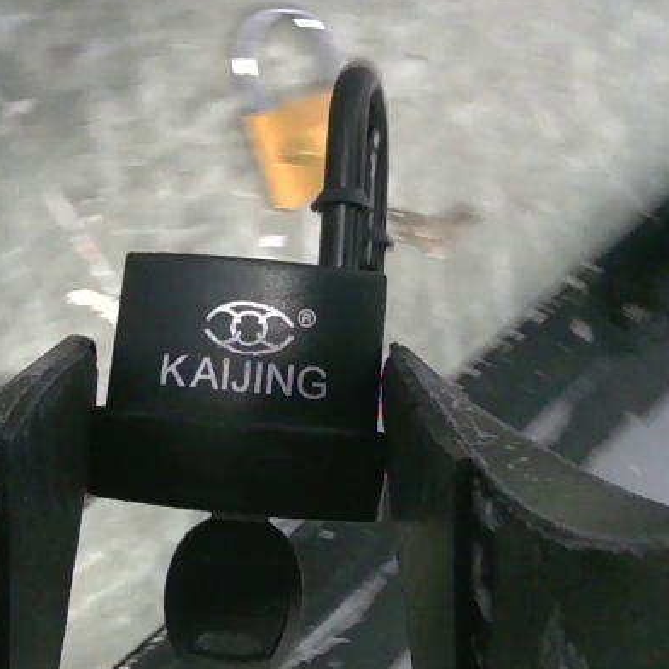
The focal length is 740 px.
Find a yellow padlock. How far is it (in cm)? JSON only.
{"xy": [285, 127], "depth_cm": 38.0}
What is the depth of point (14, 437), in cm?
9.3
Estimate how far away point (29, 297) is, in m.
0.344
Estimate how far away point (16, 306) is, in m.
0.342
